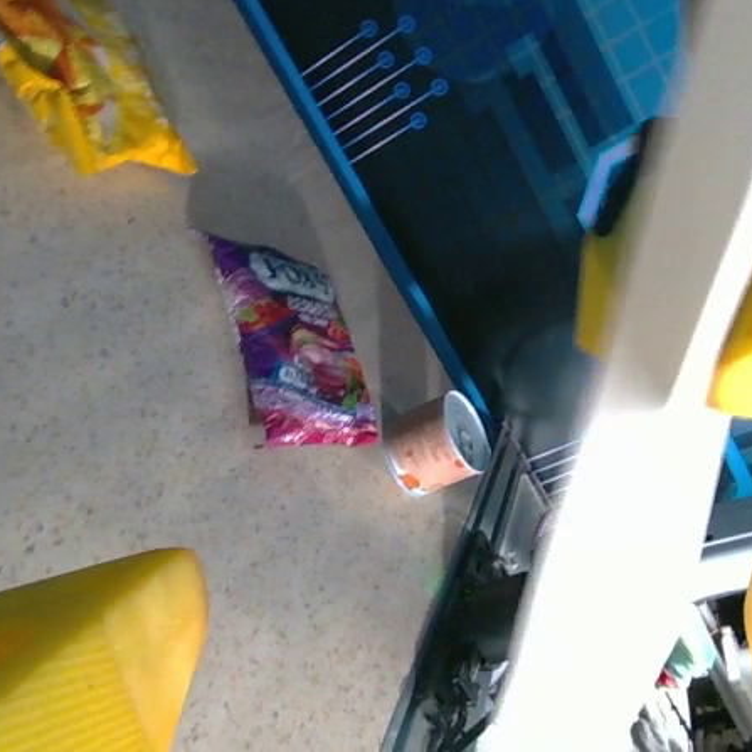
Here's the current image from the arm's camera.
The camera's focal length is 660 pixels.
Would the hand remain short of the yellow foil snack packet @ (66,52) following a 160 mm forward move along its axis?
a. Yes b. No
a
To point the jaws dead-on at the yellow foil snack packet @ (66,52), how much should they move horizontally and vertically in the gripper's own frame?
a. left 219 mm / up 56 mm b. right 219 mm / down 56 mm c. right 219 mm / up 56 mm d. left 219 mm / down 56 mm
a
